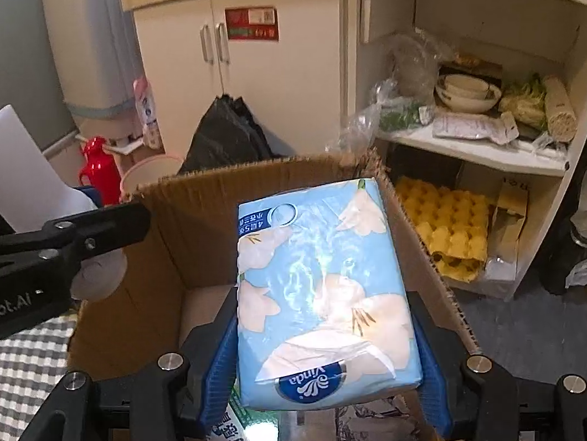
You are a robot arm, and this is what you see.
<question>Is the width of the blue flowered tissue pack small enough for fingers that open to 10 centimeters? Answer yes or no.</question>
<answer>yes</answer>
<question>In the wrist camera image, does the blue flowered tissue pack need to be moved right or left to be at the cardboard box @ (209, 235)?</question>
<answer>left</answer>
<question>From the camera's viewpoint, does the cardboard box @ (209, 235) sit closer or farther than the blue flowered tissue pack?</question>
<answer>farther</answer>
